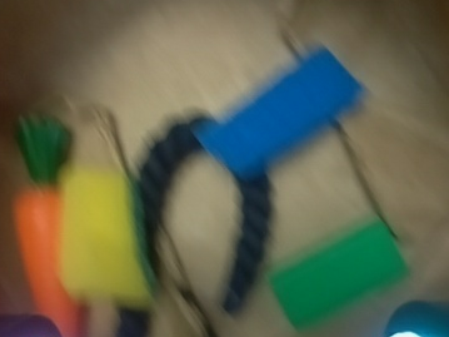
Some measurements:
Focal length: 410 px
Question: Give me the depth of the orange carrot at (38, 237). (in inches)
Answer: Roughly 7.3 inches.

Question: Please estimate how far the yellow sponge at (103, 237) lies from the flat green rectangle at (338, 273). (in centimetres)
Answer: Roughly 11.0 centimetres.

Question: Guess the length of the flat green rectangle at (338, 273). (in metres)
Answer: Roughly 0.062 metres.

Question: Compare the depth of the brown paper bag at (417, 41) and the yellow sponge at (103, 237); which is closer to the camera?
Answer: The yellow sponge.

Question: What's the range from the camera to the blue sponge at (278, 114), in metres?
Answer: Roughly 0.173 metres.

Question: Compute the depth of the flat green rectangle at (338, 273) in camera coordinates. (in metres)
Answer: Roughly 0.195 metres.

